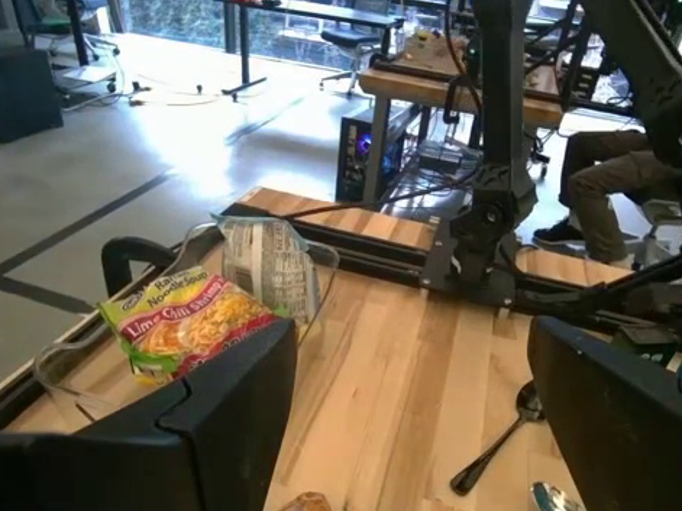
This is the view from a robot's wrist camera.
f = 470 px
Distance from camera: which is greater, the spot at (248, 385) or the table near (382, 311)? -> table near (382, 311)
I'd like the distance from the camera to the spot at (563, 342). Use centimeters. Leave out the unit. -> 8.8
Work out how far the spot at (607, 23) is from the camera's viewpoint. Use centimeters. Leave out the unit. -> 41.2
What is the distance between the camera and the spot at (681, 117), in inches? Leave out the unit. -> 15.4
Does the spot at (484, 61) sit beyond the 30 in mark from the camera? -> No
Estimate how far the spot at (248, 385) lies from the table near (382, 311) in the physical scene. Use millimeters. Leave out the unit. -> 526
